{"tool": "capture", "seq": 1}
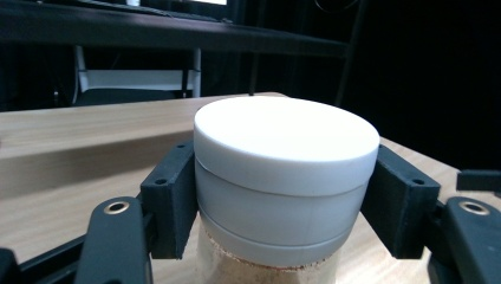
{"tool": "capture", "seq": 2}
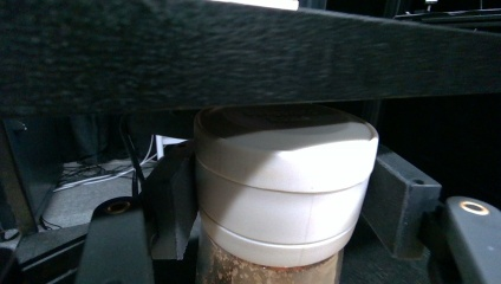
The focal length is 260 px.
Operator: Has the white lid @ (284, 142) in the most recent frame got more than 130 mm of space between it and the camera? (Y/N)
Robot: N
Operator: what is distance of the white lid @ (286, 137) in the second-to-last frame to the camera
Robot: 72 mm
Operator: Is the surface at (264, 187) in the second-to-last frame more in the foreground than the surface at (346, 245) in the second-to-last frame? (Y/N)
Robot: Y
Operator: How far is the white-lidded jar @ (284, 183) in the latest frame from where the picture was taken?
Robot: 64 mm
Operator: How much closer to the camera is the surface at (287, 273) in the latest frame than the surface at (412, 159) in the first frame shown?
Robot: 391 mm
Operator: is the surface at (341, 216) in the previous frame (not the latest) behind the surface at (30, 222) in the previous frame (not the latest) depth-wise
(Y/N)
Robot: N
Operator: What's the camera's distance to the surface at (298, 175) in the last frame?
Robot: 63 mm
